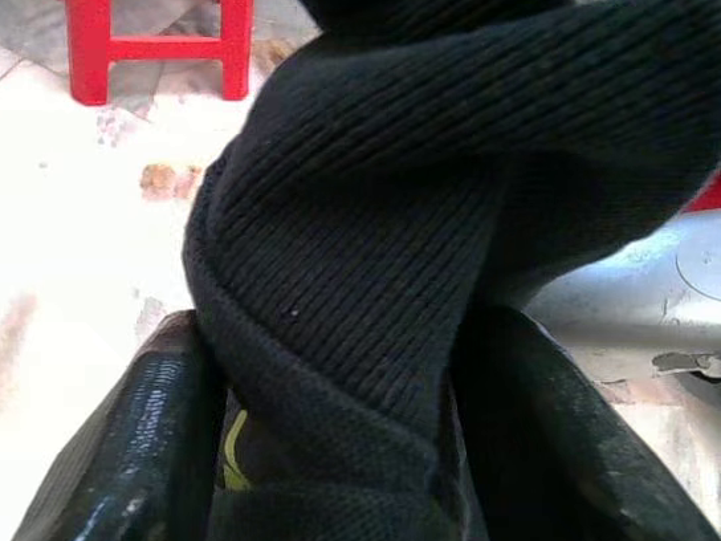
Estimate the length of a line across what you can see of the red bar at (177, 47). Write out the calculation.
Actual span ≈ 19.9 cm
Opposite edges: (109, 48), (220, 47)
Span in pixels = √((220 − 109)² + (48 − 47)²) = 111 px
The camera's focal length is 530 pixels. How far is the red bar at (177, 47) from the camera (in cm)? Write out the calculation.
Distance from the camera = focal length × actual span / span in pixels = 530 × 19.9 / 111 = 95.0 cm
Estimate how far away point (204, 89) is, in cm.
109.1
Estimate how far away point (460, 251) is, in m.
0.066
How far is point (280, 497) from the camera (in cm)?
7.3
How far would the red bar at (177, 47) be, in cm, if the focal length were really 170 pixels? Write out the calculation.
Distance from the camera = focal length × actual span / span in pixels = 170 × 19.9 / 111 = 30.5 cm
